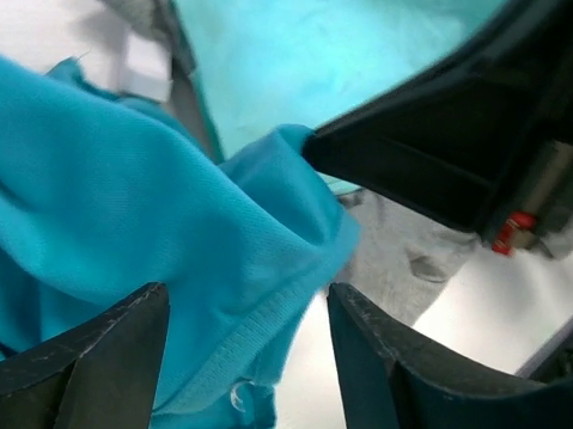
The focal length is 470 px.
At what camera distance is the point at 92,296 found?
17.5 centimetres

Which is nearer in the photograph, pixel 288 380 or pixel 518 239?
pixel 518 239

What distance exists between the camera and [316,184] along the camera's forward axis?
0.585 ft

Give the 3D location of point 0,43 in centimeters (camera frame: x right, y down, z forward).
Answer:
(-17.1, -10.2, 27.5)

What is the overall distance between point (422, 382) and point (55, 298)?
16.3 centimetres

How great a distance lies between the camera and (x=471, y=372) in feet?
0.250

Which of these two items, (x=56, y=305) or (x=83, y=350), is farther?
(x=56, y=305)

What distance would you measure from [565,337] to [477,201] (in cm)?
41.2

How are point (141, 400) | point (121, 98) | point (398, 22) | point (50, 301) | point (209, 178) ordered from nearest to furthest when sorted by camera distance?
point (141, 400)
point (209, 178)
point (50, 301)
point (121, 98)
point (398, 22)

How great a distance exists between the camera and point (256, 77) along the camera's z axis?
1.142ft

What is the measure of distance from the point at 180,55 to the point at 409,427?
29.8cm

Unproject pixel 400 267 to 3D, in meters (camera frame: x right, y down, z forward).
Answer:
(0.084, 0.039, 0.349)

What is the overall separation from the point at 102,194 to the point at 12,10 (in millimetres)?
194

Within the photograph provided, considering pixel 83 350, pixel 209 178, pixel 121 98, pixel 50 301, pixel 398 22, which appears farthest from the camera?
pixel 398 22

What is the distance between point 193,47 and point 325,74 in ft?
0.451

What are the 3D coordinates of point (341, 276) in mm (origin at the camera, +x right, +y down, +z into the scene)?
(39, 44, 333)

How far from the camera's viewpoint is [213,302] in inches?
6.55

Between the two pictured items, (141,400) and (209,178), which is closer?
(141,400)

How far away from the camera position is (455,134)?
0.182 m

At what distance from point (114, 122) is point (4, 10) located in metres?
0.184

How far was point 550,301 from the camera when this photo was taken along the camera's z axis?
0.516m

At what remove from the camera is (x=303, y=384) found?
11.93 inches

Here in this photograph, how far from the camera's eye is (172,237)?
6.64 inches
